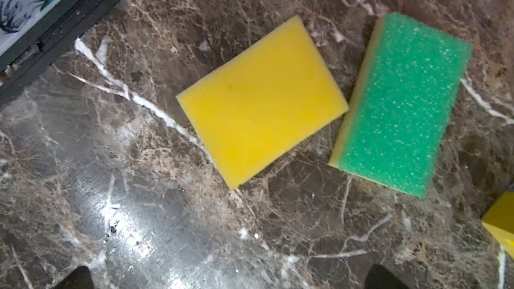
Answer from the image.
- Scanning the photo from the right edge inward, does the smooth yellow foam block at <271, 95> show up later than the bright green sponge at <415, 59>?
- yes
- From the viewpoint of someone standing in front of the camera but facing away from the lens, on which side, right or left, does the bright green sponge at <415, 59> sit relative to the smooth yellow foam block at <271, 95>?
- right
